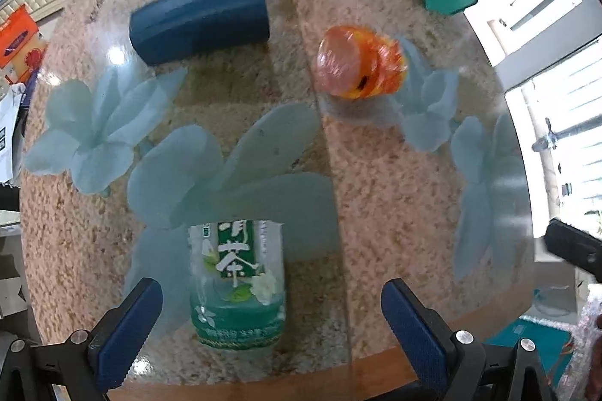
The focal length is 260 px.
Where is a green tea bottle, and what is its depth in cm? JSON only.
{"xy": [238, 284], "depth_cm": 14.0}
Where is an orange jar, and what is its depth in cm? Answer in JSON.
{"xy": [359, 62], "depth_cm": 16.3}
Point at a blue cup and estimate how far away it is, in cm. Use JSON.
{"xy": [200, 22], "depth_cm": 16.4}
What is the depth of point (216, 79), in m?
0.212
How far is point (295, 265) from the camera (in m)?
0.204
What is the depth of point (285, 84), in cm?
21.7
